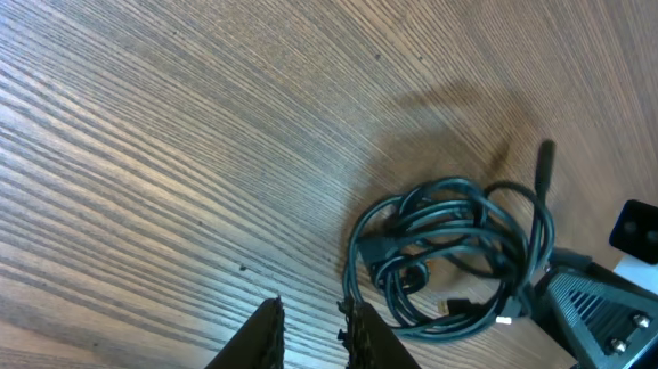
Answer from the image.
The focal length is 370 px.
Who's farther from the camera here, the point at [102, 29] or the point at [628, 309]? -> The point at [628, 309].
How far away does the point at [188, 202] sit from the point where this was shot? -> ~21.6cm.
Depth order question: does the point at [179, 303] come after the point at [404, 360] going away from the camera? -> Yes.
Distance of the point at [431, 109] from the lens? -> ~26.4cm.
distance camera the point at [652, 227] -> ~27.0cm.
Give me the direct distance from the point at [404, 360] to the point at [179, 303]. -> ~21.7cm.
